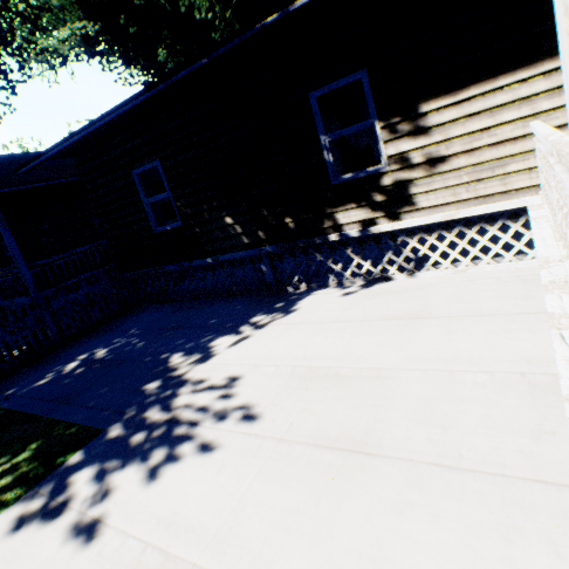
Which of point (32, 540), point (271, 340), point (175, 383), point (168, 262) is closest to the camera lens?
point (32, 540)

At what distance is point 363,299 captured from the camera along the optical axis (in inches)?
255

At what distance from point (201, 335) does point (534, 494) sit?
5582mm

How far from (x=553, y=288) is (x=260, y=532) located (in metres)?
2.73

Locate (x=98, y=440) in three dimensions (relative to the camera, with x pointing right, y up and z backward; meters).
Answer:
(-2.27, -1.90, -4.63)

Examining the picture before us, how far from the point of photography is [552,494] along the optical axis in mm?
2480

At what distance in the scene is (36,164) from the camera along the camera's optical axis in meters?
8.78

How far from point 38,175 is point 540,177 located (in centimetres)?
1416

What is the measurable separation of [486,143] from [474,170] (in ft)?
1.29

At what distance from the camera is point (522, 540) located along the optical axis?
229 centimetres

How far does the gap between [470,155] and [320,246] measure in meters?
3.01

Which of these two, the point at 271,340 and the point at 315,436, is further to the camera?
the point at 271,340

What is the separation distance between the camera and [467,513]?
252cm

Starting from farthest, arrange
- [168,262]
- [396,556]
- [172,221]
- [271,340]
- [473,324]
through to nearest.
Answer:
[172,221] > [168,262] > [271,340] > [473,324] > [396,556]

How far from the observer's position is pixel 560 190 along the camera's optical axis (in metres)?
2.62

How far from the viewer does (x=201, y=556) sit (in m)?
2.77

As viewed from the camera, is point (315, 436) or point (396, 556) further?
point (315, 436)

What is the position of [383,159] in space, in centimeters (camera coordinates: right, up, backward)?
(162, 206, -610)

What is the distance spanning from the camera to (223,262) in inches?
347

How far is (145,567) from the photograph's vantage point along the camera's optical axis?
9.24ft

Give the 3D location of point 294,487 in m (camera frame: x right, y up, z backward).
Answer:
(0.07, -1.63, -3.11)

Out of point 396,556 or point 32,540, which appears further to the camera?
point 32,540

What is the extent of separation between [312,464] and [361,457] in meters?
0.42
